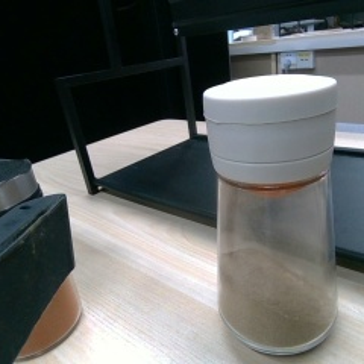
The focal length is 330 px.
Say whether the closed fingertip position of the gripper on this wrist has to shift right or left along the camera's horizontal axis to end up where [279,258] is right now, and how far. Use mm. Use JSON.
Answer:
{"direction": "right", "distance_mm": 31}

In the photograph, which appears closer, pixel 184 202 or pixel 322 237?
pixel 322 237

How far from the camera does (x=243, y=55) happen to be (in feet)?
5.69

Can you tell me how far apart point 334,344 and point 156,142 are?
465 mm

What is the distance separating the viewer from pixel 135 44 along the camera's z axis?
5.334ft

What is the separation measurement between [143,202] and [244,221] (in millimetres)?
229

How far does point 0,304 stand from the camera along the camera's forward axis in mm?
65

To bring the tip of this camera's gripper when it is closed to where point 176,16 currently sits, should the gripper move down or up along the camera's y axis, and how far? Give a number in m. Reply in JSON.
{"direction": "up", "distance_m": 0.230}

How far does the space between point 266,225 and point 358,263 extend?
110 mm

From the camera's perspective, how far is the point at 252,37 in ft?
5.72

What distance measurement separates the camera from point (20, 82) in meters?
1.29

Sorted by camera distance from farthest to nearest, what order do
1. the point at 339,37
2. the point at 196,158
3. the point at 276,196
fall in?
the point at 339,37
the point at 196,158
the point at 276,196

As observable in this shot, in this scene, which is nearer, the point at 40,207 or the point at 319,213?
the point at 40,207

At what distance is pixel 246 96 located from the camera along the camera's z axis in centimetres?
12.7

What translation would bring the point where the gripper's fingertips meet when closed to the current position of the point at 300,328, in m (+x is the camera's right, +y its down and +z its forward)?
(0.045, 0.067, 0.050)

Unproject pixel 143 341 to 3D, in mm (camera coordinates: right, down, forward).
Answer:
(-22, 91, 188)

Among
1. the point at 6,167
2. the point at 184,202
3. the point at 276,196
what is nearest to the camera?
the point at 276,196

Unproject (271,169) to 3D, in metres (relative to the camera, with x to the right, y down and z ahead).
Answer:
(0.037, -0.005, 0.132)

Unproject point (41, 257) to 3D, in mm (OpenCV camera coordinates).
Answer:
(-33, 18, 79)

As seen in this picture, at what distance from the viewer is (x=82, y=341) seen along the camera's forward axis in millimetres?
196

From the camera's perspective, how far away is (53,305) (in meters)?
0.20

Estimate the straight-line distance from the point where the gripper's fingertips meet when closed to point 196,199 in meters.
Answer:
0.22

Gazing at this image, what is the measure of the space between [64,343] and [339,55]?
1.63 meters

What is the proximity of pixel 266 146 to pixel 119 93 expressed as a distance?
1602 millimetres

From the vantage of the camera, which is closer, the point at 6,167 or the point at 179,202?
the point at 6,167

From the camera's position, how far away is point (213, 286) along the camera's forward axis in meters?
0.23

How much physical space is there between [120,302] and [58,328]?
4.0 centimetres
